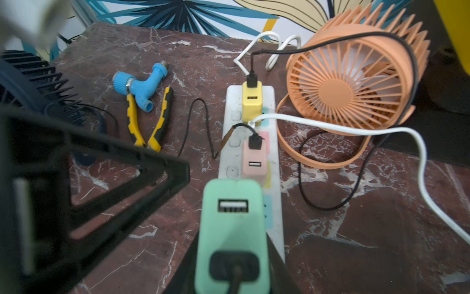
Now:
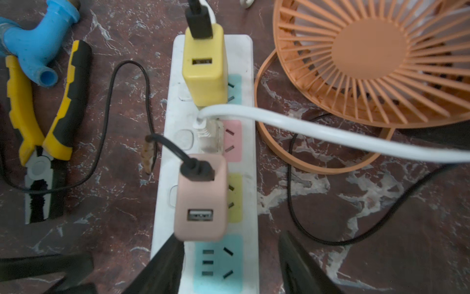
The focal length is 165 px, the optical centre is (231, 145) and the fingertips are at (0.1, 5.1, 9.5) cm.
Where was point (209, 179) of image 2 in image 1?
[259, 147]
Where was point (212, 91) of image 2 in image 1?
[256, 113]
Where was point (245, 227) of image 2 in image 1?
[273, 191]
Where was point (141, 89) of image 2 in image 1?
[203, 115]
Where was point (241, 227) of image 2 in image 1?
[271, 191]
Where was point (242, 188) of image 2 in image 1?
[270, 168]
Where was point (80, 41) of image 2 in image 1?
[169, 87]
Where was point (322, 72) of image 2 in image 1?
[315, 105]
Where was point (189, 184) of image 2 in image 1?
[248, 150]
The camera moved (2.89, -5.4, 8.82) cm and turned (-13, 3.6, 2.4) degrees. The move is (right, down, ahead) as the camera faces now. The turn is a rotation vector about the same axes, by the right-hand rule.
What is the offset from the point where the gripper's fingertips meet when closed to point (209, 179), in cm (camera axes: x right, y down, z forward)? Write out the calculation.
Same point in image 1: (259, 147)
Lens distortion: small
With the camera's turn undone = (259, 147) rotated by (13, -3.6, -2.4) degrees = (248, 108)
Disparity in y = 108 - 179 = -71 px
Pixels from centre = 108 - 145 = -37 px
Depth = (focal length × move down - pixels from centre × move ahead) / disparity = (165 × (-5.4) - (-37) × 8.82) / (-71) = (-891 - (-326.34)) / (-71) = -564.66 / (-71) = 8.0 cm
Right of the camera ≈ -1.0 cm
Down from the camera ≈ 1.5 cm
Offset = (right, down, depth) - fingertips = (-1.0, 1.5, 8.0) - (0.1, 5.1, 9.5) = (-1.1, -3.6, -1.5) cm
If I closed now, would that point be between the fingertips? no
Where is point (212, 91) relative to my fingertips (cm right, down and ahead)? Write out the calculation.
Same point in image 1: (256, 113)
Lens distortion: small
With the camera's turn undone = (256, 113) rotated by (13, -3.6, -2.4) degrees = (245, 71)
Disparity in x = 245 - 212 = 33 px
Pixels from centre = 245 - 231 = 14 px
Depth = (focal length × move right - pixels from centre × move ahead) / disparity = (165 × 2.89 - 14 × 8.82) / 33 = (476.85 - 123.48) / 33 = 353.37 / 33 = 10.7 cm
Right of the camera ≈ -1.2 cm
Down from the camera ≈ -3.2 cm
Offset = (right, down, depth) - fingertips = (-1.2, -3.2, 10.7) - (0.1, 5.1, 9.5) = (-1.3, -8.3, 1.2) cm
If I closed now, would that point be between the fingertips? no
